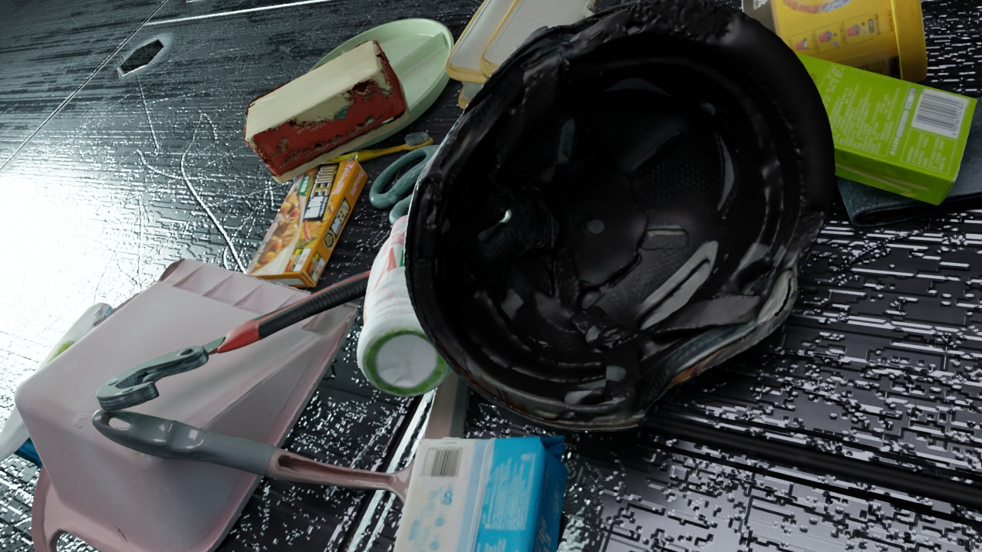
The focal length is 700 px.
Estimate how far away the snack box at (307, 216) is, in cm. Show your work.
Edges: (347, 160), (285, 284)
Real size ≈ 14.3 cm
Size in the image = √((347 − 285)² + (284 − 160)²) = 139 px
Depth = focal length × real size ÷ size in the image = 700 × 14.3 ÷ 139 = 72.0 cm
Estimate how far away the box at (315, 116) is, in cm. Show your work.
Edges: (250, 148), (394, 71)
Real size ≈ 17.5 cm
Size in the image = √((394 − 250)² + (148 − 71)²) = 163 px
Depth = focal length × real size ÷ size in the image = 700 × 17.5 ÷ 163 = 75.2 cm
